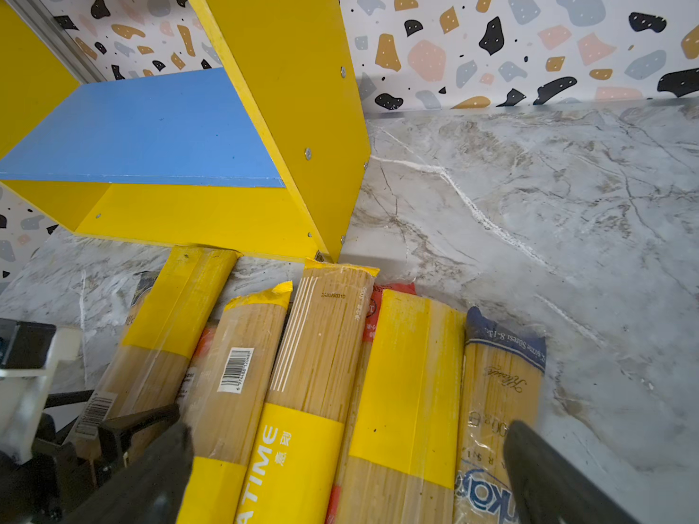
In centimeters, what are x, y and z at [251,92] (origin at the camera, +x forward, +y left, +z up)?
(22.3, 6.9, 11.2)

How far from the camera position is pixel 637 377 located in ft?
0.876

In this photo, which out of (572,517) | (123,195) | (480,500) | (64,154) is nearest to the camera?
(572,517)

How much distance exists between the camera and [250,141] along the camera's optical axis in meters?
0.330

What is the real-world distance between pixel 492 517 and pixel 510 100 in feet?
1.659

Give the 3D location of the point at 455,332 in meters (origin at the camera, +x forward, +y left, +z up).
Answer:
(0.295, -0.098, -0.061)

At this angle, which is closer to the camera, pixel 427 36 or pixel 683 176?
pixel 683 176

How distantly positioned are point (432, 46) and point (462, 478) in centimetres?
50.2

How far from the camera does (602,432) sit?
254mm

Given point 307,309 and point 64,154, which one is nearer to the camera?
point 307,309

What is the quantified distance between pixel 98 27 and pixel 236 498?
77.9cm

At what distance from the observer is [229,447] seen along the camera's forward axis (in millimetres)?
255

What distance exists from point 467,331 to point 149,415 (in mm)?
289

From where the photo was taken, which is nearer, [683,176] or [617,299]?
[617,299]

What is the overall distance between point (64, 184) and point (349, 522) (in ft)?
2.123

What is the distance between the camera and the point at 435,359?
27.9 centimetres

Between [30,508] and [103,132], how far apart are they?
15.81 inches

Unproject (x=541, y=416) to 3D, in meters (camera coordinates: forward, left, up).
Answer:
(0.269, -0.161, -0.121)

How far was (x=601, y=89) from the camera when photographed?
444mm

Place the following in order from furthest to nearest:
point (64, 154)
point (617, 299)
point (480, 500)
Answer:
point (64, 154)
point (617, 299)
point (480, 500)

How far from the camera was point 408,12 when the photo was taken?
440mm

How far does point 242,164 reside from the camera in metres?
0.313

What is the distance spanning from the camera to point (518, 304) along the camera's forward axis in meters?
0.321
